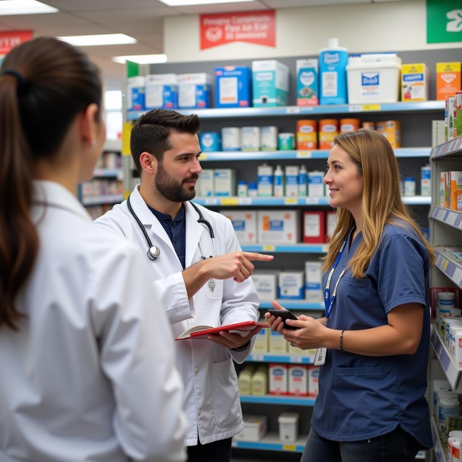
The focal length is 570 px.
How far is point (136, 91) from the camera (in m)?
4.61
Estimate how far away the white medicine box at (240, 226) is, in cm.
457.0
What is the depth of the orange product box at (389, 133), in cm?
424.2
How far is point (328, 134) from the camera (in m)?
4.29
